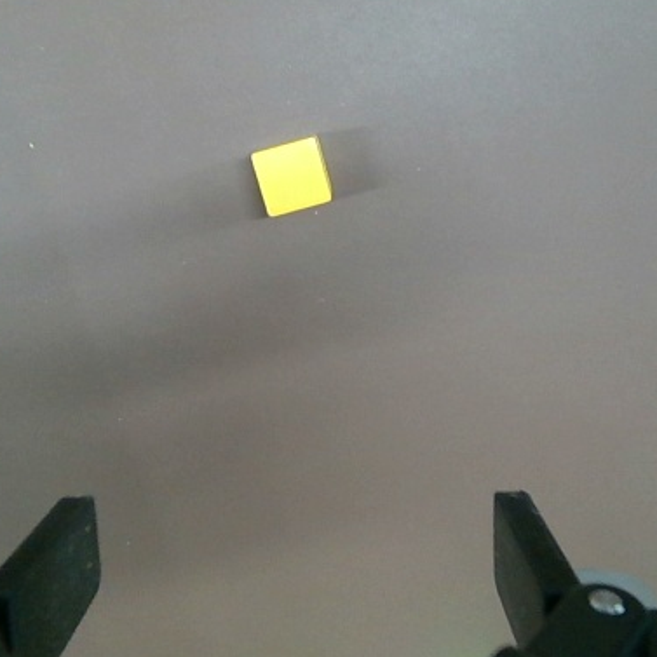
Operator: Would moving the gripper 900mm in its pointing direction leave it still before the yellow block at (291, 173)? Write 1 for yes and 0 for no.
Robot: 0
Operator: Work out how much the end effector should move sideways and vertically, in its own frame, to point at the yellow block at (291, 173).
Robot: left 2.2cm; up 8.3cm
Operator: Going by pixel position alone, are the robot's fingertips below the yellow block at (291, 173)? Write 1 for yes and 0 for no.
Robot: 1
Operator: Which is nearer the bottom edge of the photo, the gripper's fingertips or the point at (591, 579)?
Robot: the point at (591, 579)
